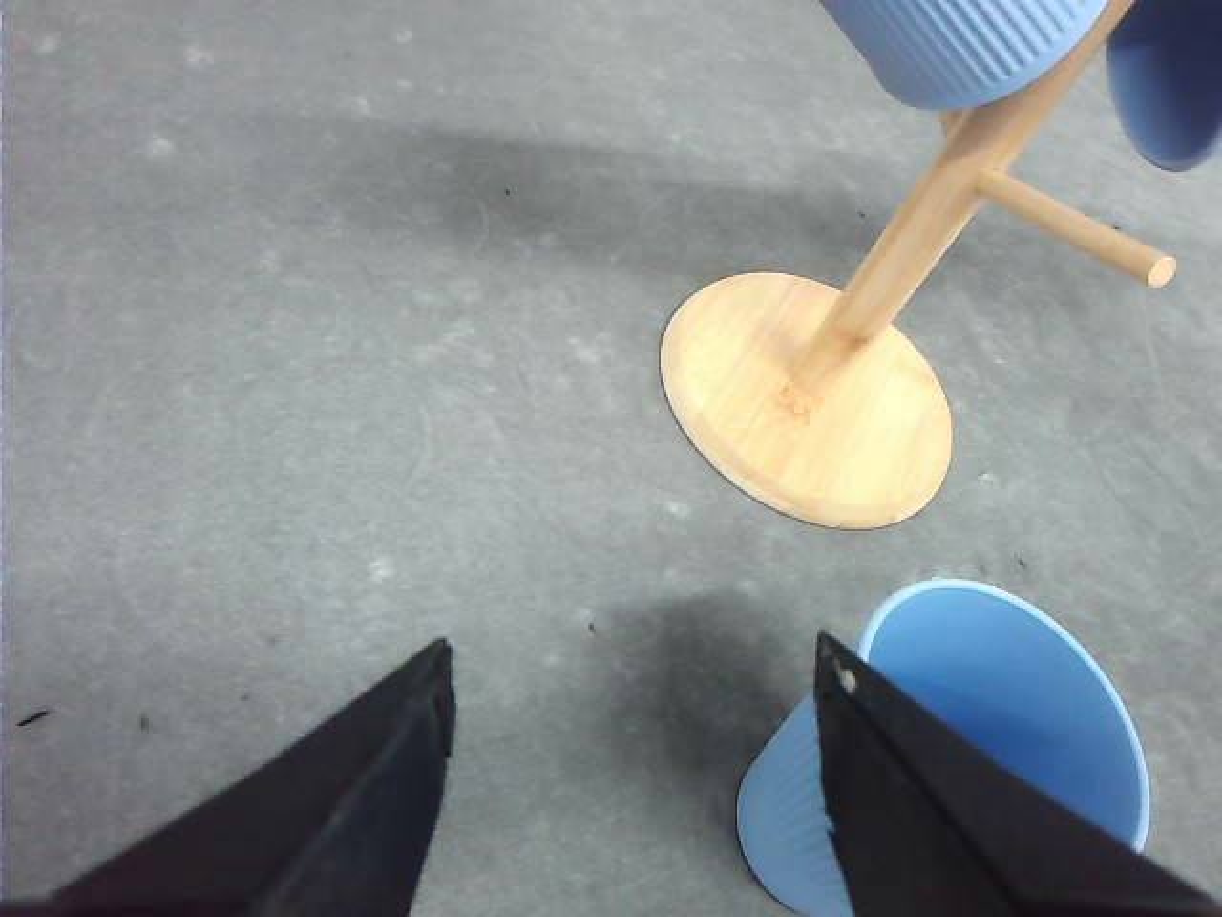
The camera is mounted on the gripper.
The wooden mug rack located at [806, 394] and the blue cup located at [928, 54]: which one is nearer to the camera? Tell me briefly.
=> Should be the blue cup.
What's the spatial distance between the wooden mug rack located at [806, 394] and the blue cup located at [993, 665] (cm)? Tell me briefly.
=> 18.1 cm
